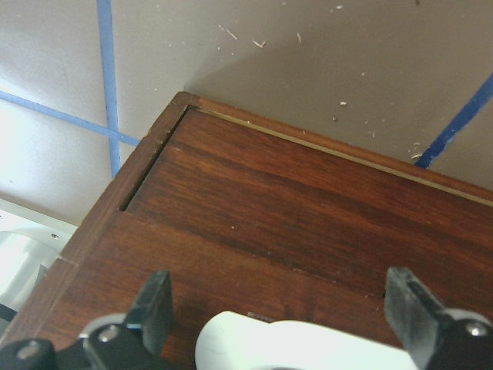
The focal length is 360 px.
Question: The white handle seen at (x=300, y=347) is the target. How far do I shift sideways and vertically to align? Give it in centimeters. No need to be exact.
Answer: About 1cm to the right and 4cm down.

